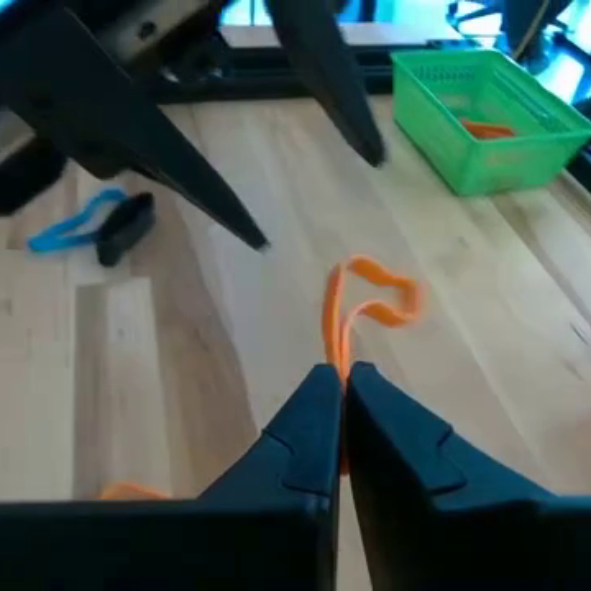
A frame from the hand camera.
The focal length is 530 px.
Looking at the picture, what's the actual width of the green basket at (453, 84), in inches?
About 6.5 inches.

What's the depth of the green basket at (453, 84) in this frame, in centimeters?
About 49.8 centimeters.

